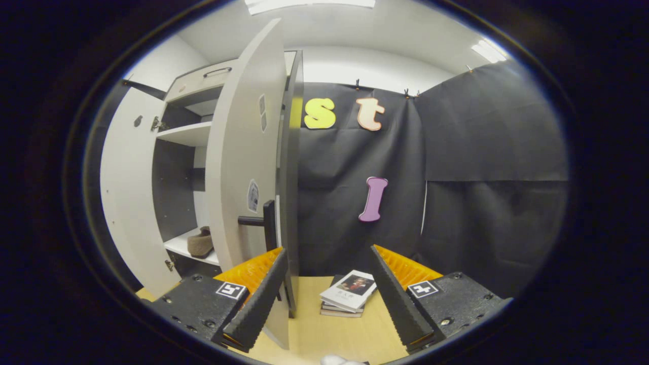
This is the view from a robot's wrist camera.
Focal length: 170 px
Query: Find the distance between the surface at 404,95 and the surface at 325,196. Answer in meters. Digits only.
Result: 1.033
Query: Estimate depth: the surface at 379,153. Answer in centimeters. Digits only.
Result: 92.5
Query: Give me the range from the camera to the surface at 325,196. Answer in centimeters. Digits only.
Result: 90.2
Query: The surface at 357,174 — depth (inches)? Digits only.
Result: 36.2
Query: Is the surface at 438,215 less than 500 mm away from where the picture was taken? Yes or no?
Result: no
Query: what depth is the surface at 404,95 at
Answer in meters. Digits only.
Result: 0.928
